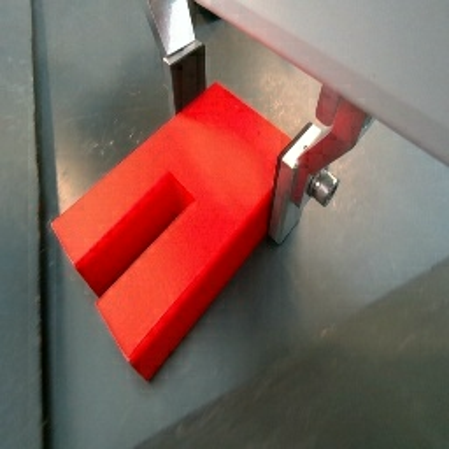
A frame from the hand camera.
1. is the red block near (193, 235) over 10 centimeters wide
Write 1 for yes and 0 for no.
0
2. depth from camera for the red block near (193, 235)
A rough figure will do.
It's roughly 12 centimeters from the lens.
